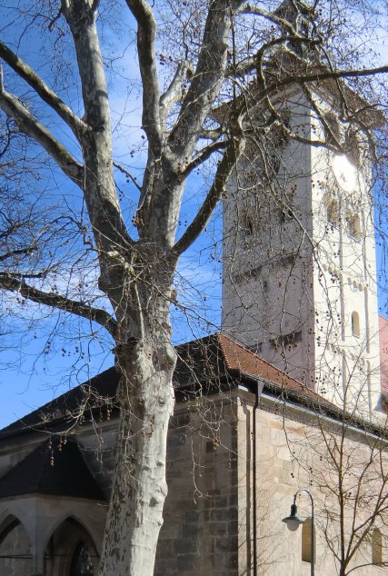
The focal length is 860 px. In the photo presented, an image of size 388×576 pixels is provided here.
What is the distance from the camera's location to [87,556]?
20078 millimetres

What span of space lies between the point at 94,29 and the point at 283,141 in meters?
3.48

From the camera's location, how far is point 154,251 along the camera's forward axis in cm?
1200

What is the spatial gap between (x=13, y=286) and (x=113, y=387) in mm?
8326

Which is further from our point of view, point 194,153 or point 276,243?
point 276,243

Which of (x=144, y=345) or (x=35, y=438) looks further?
(x=35, y=438)

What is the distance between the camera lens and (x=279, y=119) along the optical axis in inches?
499

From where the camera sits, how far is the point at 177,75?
1458cm

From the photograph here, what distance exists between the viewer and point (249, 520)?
52.2 feet

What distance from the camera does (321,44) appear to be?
12031 mm

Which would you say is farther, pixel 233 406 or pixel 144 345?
pixel 233 406

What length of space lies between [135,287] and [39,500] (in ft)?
25.7

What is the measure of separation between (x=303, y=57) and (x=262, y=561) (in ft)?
29.9

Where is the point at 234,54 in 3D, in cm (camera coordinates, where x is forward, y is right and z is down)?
(1162, 55, -314)

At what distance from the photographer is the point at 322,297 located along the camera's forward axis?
88.6ft

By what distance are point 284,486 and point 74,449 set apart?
17.8ft

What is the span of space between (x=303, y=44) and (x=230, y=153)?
2380 millimetres

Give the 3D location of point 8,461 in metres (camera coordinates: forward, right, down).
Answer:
(22.33, -4.72, 4.42)

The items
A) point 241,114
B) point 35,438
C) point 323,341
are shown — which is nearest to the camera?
point 241,114

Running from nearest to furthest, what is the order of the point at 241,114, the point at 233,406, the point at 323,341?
the point at 241,114 → the point at 233,406 → the point at 323,341

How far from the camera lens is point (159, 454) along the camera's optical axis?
40.1 feet

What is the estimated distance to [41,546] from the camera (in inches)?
691

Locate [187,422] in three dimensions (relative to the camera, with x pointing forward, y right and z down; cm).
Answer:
(1722, -12, 267)
